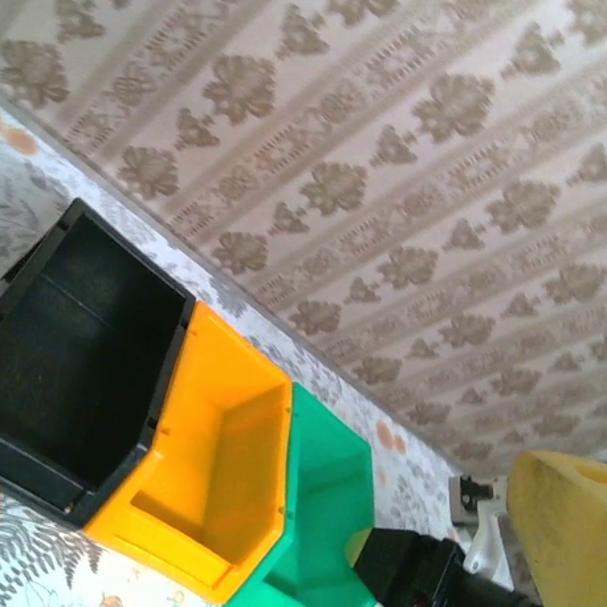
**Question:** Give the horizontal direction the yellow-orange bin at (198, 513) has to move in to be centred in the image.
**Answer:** right

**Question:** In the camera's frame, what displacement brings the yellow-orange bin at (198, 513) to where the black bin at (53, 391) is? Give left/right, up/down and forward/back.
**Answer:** 3.9 inches left, 4.1 inches up and 1.7 inches back

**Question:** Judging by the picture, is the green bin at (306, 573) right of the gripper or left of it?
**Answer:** right

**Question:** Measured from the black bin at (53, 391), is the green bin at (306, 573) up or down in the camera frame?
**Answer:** down

